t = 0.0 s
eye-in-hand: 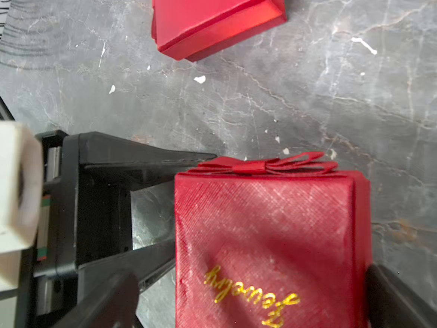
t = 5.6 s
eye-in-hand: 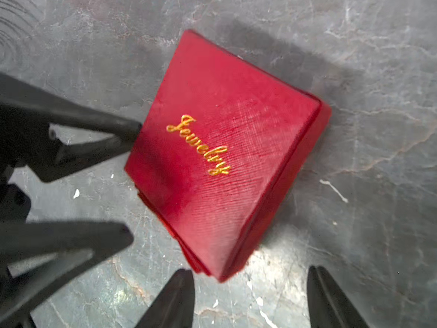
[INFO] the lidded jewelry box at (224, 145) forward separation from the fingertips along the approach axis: 4 cm
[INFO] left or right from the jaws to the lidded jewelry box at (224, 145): left
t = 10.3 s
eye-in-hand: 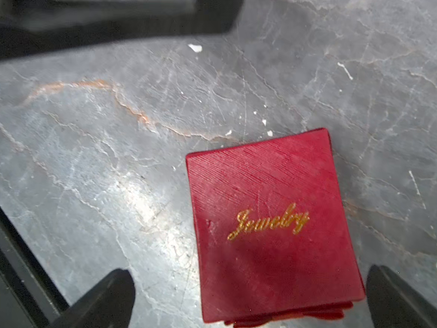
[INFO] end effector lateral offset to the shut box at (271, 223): 1 cm right
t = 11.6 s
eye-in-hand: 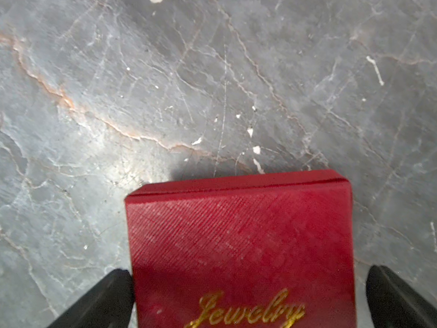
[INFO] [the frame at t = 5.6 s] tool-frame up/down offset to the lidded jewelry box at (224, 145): 3 cm up
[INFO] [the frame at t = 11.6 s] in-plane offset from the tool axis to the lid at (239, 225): 0 cm left; 2 cm up
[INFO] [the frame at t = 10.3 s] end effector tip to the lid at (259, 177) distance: 5 cm
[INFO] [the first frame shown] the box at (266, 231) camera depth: 9 cm
